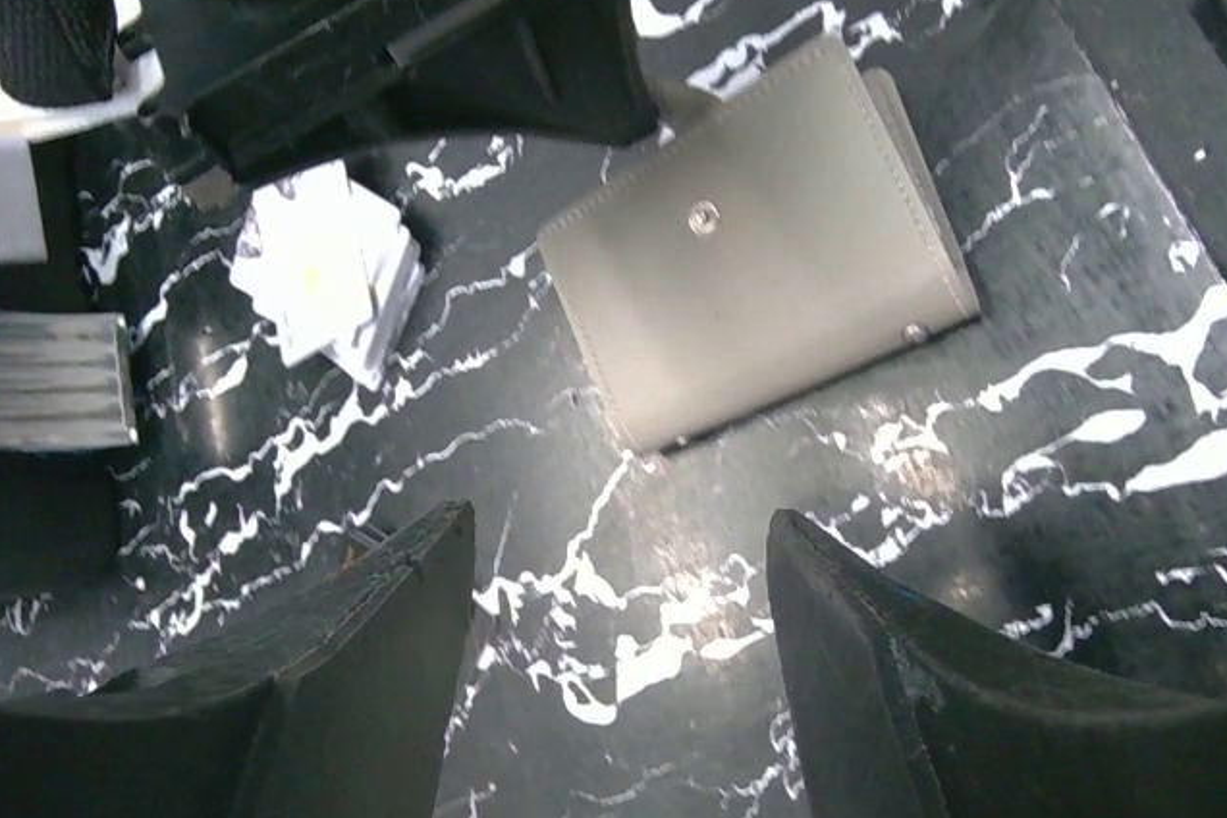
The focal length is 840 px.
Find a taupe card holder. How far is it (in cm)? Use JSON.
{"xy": [755, 265], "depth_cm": 22.4}
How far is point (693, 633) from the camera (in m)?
0.253
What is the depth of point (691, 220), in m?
0.231
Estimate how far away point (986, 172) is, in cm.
21.6
